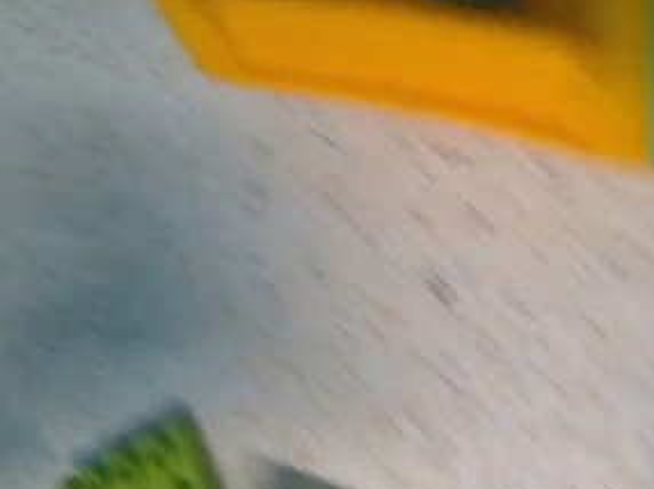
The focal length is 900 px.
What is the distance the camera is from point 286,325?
0.27m

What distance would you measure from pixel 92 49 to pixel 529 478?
19.2cm

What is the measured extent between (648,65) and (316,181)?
118 millimetres

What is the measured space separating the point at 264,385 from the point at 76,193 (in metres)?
0.10

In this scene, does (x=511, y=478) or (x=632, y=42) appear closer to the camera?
(x=632, y=42)

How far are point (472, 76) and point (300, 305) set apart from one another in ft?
0.32

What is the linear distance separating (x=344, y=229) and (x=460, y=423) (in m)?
0.06

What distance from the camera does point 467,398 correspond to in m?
0.23

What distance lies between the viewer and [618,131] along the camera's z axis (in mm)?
174

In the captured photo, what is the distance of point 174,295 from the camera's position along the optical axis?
29.0 cm

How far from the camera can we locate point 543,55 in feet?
0.57

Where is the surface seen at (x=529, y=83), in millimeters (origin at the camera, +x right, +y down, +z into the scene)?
(41, -32, 182)

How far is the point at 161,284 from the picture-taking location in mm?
293

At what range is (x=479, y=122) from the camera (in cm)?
19.9

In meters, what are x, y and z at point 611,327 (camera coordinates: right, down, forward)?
(0.069, 0.020, 0.212)

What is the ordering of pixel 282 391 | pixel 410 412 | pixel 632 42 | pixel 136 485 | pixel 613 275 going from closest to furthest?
pixel 632 42, pixel 613 275, pixel 410 412, pixel 282 391, pixel 136 485

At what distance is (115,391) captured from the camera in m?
0.31

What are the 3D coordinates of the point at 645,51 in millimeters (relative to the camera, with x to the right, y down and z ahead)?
(54, -33, 153)

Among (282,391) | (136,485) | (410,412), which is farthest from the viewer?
(136,485)

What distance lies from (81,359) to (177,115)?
0.09 meters

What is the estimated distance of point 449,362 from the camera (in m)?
0.24

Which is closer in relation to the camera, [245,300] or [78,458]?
[245,300]

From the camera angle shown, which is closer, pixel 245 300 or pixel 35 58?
pixel 245 300
